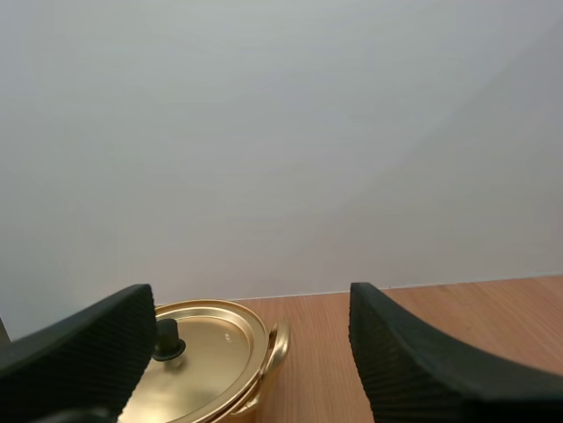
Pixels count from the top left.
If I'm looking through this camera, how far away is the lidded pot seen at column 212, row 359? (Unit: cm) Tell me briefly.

I'd say 28.5 cm.

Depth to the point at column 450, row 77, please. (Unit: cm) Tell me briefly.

About 41.1 cm.

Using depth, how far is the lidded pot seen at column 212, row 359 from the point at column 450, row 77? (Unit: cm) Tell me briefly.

Straight line: 40.3 cm.

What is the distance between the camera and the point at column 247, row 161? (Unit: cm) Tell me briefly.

Roughly 44.9 cm.

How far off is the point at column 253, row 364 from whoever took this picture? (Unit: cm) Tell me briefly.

The depth is 26.9 cm.

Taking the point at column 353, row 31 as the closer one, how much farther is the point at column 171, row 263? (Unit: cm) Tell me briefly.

Roughly 10.6 cm.

